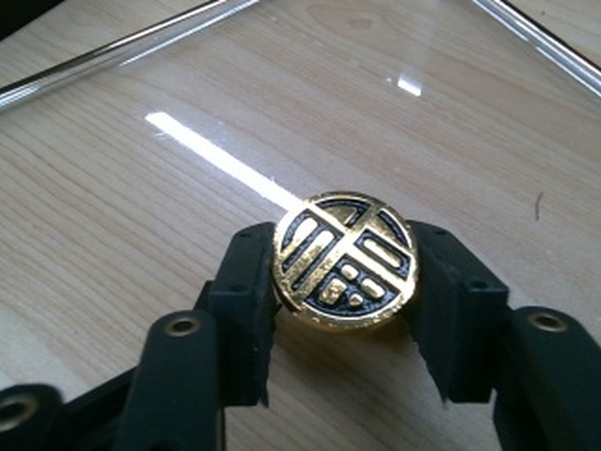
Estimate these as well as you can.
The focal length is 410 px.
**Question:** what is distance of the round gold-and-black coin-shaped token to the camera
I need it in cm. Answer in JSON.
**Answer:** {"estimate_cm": 7.9}

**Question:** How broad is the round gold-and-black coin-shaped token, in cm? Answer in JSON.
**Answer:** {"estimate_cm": 2.8}

